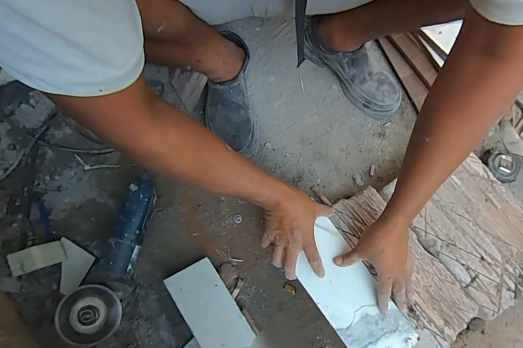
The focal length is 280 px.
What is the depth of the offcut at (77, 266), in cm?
54.1
